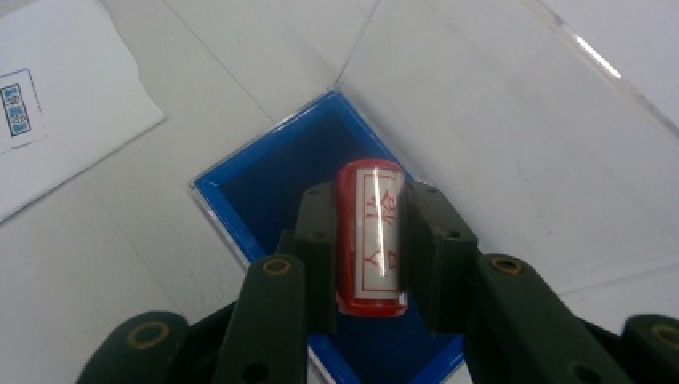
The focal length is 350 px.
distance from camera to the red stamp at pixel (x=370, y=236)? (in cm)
Approximately 8.9 cm
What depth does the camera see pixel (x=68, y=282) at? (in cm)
Approximately 15.7 cm
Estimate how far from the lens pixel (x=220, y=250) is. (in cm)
Approximately 16.6 cm
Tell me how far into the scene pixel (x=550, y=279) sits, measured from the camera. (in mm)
Approximately 174 mm
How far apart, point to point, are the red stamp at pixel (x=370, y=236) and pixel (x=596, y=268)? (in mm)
Approximately 154 mm
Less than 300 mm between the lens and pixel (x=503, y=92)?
Yes
